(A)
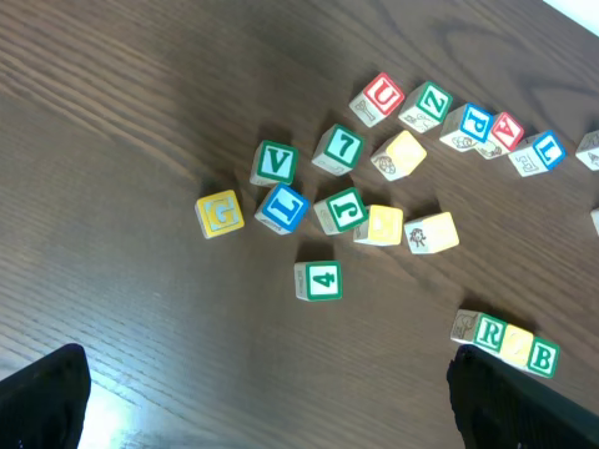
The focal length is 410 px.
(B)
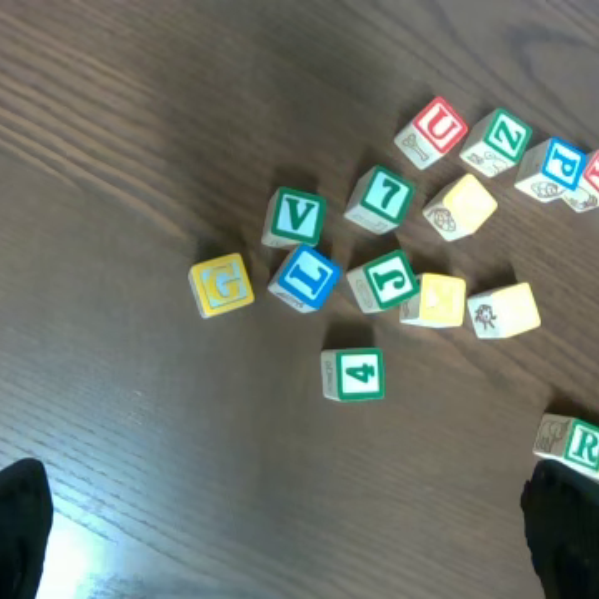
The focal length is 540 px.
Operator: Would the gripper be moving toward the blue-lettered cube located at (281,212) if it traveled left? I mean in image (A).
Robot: No
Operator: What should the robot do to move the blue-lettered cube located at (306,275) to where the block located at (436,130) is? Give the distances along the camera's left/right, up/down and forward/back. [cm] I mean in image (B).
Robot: right 8.6, up 9.6, forward 3.0
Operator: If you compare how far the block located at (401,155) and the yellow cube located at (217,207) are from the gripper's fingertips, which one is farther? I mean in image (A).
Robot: block
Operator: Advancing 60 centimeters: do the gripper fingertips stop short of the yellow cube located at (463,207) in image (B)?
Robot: No
